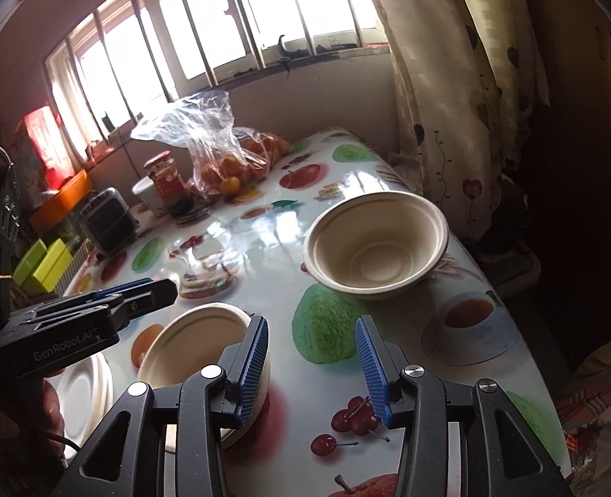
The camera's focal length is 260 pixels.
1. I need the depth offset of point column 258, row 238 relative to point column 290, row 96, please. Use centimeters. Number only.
-24.0
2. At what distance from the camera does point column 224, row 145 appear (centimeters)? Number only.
47.9
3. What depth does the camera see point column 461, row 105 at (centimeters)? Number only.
34.5
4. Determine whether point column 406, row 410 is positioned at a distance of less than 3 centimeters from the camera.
no
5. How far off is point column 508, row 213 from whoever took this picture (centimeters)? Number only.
48.2
